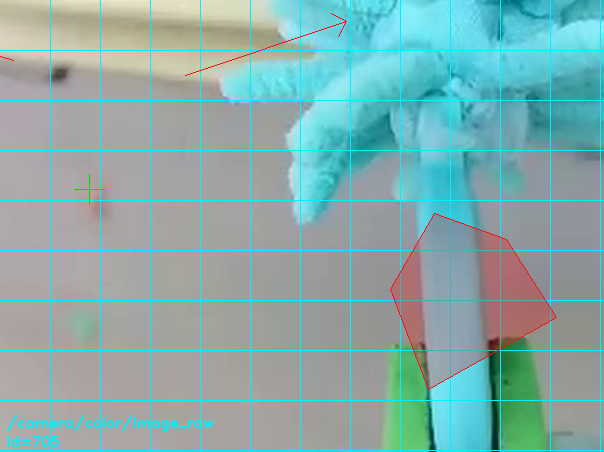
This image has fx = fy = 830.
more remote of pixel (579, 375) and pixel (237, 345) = pixel (237, 345)
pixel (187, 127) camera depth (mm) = 587
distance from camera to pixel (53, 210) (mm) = 628
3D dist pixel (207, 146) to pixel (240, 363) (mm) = 154
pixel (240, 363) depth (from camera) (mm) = 581
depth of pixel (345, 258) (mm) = 551
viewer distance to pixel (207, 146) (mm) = 582
